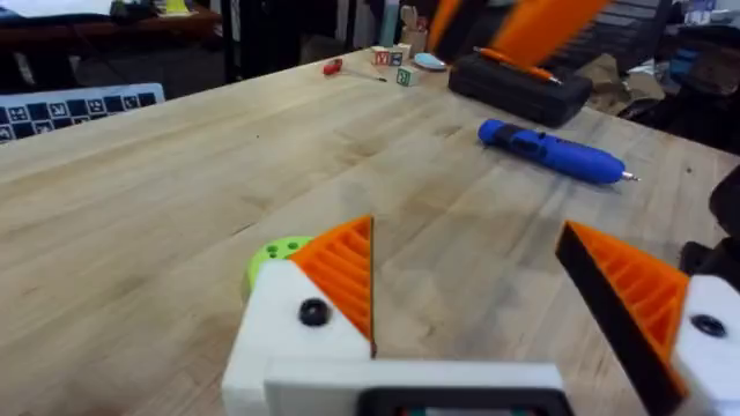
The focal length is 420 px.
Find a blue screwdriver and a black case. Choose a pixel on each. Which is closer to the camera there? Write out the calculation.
Blue screwdriver: at (584, 162), depth: about 58.2 cm
Black case: at (538, 99), depth: about 74.0 cm
Comparison: 58.2 < 74.0
Closer to the camera: blue screwdriver
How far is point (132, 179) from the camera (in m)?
0.476
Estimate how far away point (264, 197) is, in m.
0.481
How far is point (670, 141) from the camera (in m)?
0.778
